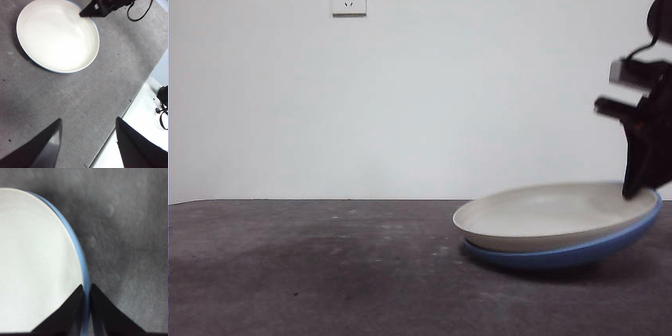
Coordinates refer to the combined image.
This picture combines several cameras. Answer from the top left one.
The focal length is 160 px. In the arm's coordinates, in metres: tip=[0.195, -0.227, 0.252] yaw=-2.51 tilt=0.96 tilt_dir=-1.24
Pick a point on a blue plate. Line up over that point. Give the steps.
Blue plate: at (57, 70)
Where the gripper would land: (43, 157)
Gap right in the image ≈ 0.000 m
Gap up in the image ≈ 0.182 m
Image right, in the arm's axes = (cos(yaw), sin(yaw)) = (cos(-2.51), sin(-2.51)) = (-0.807, -0.590)
Image up, in the arm's axes = (-sin(yaw), cos(yaw)) = (0.590, -0.807)
Move = gap right × image right + gap up × image up = 0.000 × (-0.807, -0.590) + 0.182 × (0.590, -0.807) = (0.107, -0.147) m
Target = tip + move = (0.195, -0.227) + (0.107, -0.147) = (0.302, -0.374) m
Length of the move = √(0.107² + (-0.147)²) = 0.182 m
Lined up already (within 0.02 m)? 0.182 ≥ 0.02, so no
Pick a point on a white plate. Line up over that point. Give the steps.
White plate: at (57, 34)
Where the gripper would land: (43, 157)
Gap right in the image ≈ -0.011 m, ignoring height (the point only appears right of the landing spot because of the viewpoint)
Gap up in the image ≈ 0.304 m
Image right, in the arm's axes = (cos(yaw), sin(yaw)) = (cos(-2.51), sin(-2.51)) = (-0.807, -0.590)
Image up, in the arm's axes = (-sin(yaw), cos(yaw)) = (0.590, -0.807)
Move = gap right × image right + gap up × image up = -0.011 × (-0.807, -0.590) + 0.304 × (0.590, -0.807) = (0.188, -0.239) m
Target = tip + move = (0.195, -0.227) + (0.188, -0.239) = (0.383, -0.466) m
Length of the move = √(0.188² + (-0.239)²) = 0.304 m
Lined up already (within 0.02 m)? 0.304 ≥ 0.02, so no
